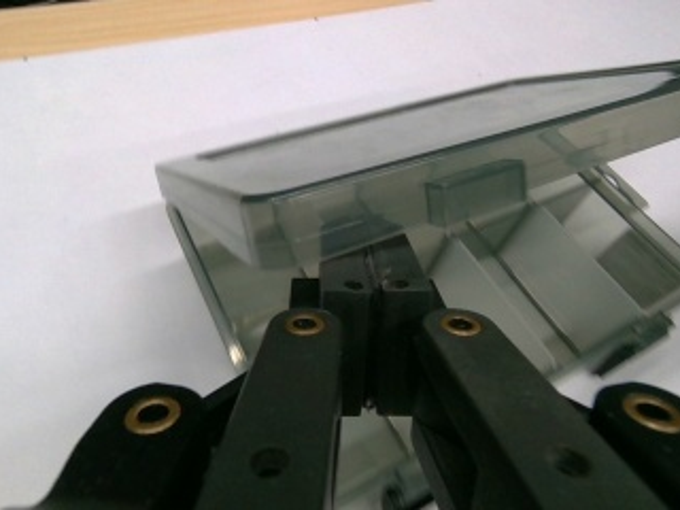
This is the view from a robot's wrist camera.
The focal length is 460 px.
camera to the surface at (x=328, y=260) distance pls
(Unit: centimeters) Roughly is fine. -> 9
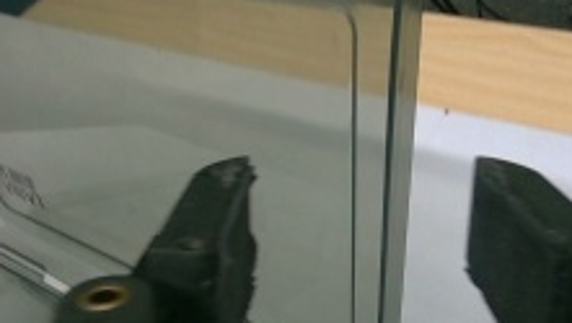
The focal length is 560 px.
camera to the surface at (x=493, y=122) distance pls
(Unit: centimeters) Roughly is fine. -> 26
